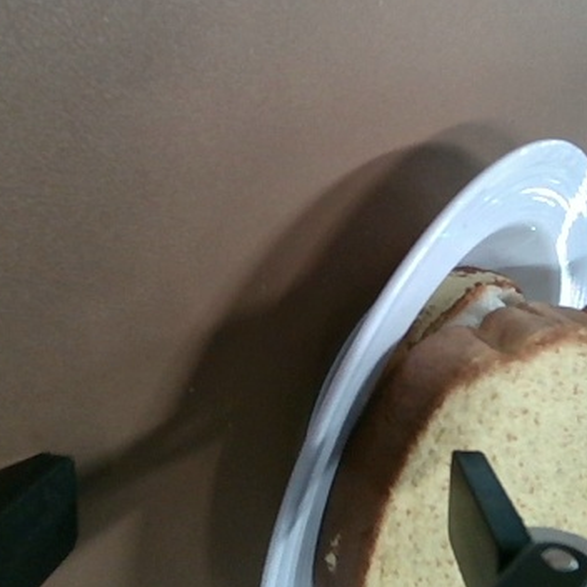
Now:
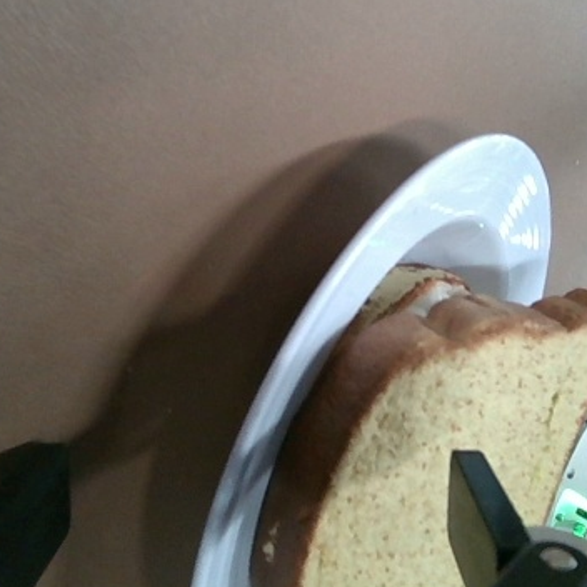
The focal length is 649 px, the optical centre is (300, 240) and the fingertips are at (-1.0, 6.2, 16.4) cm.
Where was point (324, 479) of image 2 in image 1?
[383, 493]
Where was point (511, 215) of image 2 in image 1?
[562, 217]
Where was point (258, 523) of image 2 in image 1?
[320, 533]
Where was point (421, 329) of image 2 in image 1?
[474, 343]
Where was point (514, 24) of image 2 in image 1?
[560, 17]
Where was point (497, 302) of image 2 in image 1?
[551, 310]
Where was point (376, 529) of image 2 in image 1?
[434, 538]
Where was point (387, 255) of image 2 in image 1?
[441, 267]
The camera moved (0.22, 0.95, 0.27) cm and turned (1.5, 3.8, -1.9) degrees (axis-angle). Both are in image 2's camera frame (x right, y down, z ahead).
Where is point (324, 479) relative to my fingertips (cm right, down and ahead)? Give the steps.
In image 1: (383, 493)
Lens distortion: small
With the camera's turn undone = (383, 493) rotated by (-1.5, -3.8, 1.9) degrees = (331, 513)
Shift in y = 513 - 479 = 34 px
Pixels from centre = 513 - 240 = 273 px
Depth = (focal length · move down - pixels from centre · move ahead) / shift = (649 · 0.95 - 273 · 0.27) / 34 = (616.55 - 73.71) / 34 = 542.84 / 34 = 16.0 cm
Right of the camera = (x - centre x) · depth / focal length = (324 - 300) · 16.0 / 649 = 0.6 cm
Down from the camera = (y - centre y) · depth / focal length = (479 - 240) · 16.0 / 649 = 5.9 cm
From the fingertips = (right, down, depth) - fingertips = (0.6, 5.9, 16.0) - (-1.0, 6.2, 16.4) = (1.6, -0.3, -0.4) cm
If I closed now, would that point be between the fingertips? yes
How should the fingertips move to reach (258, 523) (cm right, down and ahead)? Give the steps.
In image 1: (320, 533)
Lens distortion: small
With the camera's turn undone = (320, 533) rotated by (-1.5, -3.8, 1.9) degrees = (267, 554)
Shift in y = 554 - 523 = 31 px
Pixels from centre = 554 - 240 = 314 px
Depth = (focal length · move down - pixels from centre · move ahead) / shift = (649 · 0.95 - 314 · 0.27) / 31 = (616.55 - 84.78) / 31 = 531.77 / 31 = 17.2 cm
Right of the camera = (x - centre x) · depth / focal length = (258 - 300) · 17.2 / 649 = -1.1 cm
Down from the camera = (y - centre y) · depth / focal length = (523 - 240) · 17.2 / 649 = 7.5 cm
From the fingertips = (right, down, depth) - fingertips = (-1.1, 7.5, 17.2) - (-1.0, 6.2, 16.4) = (-0.1, 1.3, 0.8) cm
If I closed now, would that point be between the fingertips? maybe
